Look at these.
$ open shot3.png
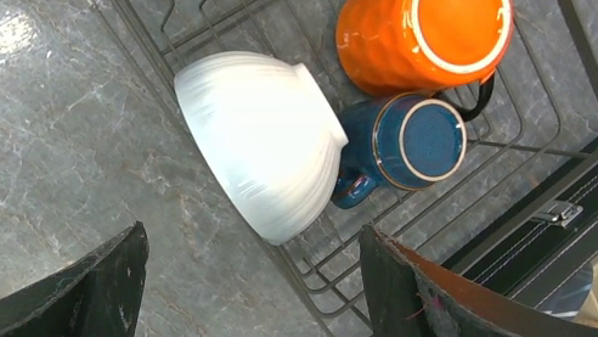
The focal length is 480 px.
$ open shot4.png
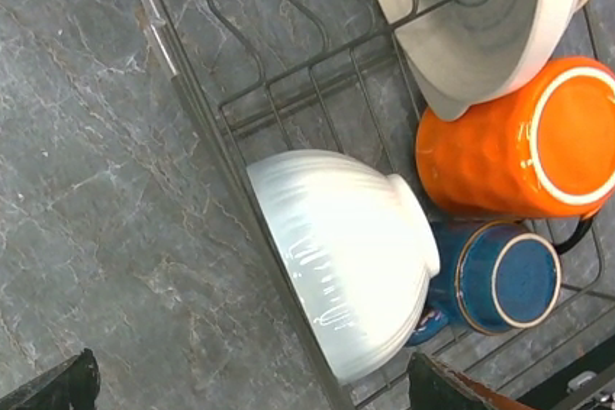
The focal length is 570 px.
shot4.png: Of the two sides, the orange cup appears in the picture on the right.
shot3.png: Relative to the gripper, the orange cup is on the right.
